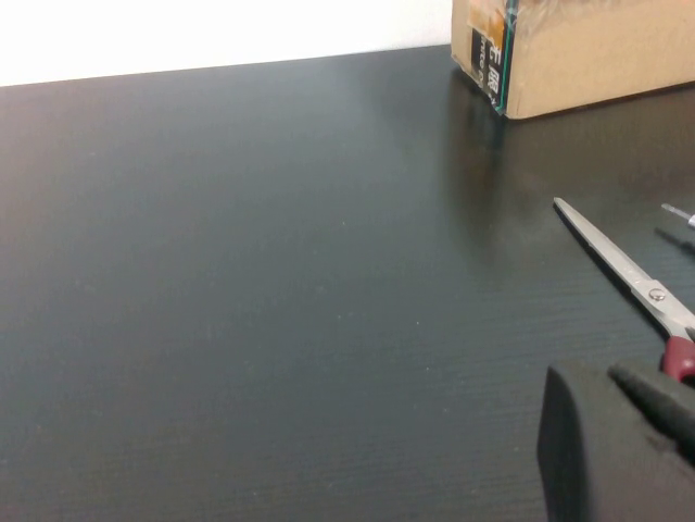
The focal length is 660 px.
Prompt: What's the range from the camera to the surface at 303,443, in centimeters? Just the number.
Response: 27.3

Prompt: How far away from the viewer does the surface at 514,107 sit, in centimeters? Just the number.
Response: 45.7

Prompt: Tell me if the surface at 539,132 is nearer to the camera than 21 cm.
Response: no

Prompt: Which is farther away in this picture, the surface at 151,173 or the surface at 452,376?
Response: surface at 151,173

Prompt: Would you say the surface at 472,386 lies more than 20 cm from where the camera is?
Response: yes

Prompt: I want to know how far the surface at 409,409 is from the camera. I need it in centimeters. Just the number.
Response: 28.3

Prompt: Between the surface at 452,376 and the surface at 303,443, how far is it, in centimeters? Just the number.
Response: 7.3

